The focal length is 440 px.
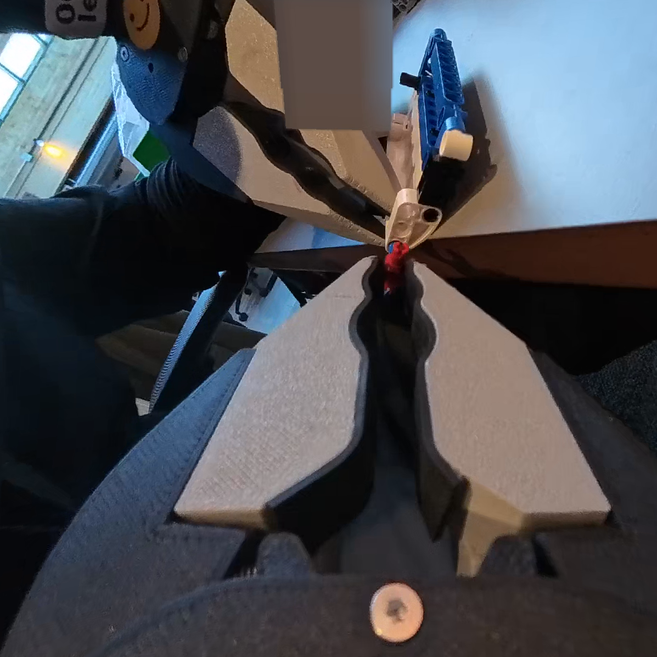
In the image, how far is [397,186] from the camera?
155 mm

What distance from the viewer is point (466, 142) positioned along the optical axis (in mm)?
122

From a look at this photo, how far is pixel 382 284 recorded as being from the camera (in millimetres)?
135

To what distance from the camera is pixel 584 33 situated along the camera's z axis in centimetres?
11.7

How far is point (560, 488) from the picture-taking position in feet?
0.21

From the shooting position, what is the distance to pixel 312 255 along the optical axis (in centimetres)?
28.4

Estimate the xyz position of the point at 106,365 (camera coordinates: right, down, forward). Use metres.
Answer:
(-0.161, 0.026, 0.364)

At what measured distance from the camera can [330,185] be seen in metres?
0.17

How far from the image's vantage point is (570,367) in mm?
224

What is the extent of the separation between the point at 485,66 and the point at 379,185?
0.242 ft

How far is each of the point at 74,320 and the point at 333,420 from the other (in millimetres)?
399

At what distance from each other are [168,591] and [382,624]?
0.03 m

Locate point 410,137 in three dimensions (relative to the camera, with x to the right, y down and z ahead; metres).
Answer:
(0.036, -0.082, 0.182)

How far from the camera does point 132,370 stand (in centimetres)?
127.0

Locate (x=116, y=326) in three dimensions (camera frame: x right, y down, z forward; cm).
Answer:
(-19.4, -0.5, 45.4)
